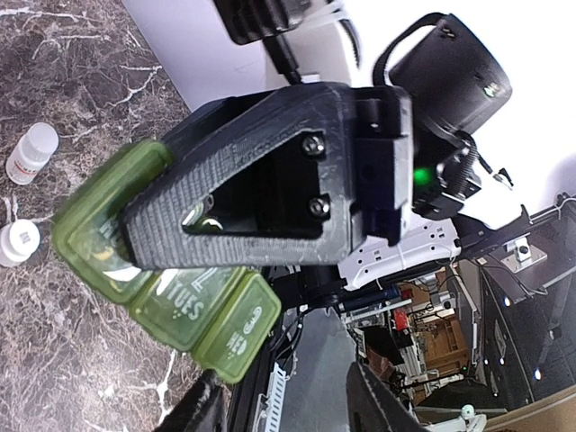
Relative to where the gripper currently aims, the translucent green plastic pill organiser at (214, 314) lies twenty-five millimetres to the left and seventeen millimetres up.
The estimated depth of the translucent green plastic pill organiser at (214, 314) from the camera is ninety-nine millimetres.
